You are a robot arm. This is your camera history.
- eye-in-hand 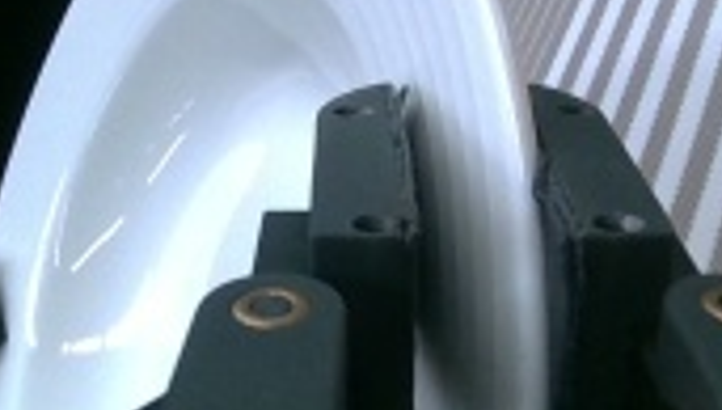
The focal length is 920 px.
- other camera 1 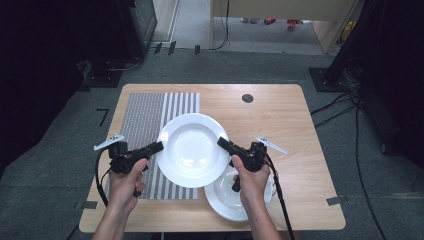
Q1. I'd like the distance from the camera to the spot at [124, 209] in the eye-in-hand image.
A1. That's 21.9cm.

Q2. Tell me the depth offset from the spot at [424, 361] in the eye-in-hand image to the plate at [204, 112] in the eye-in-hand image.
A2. 11.2cm, approximately.

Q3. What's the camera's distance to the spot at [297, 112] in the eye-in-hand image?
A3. Roughly 18.2cm from the viewpoint.

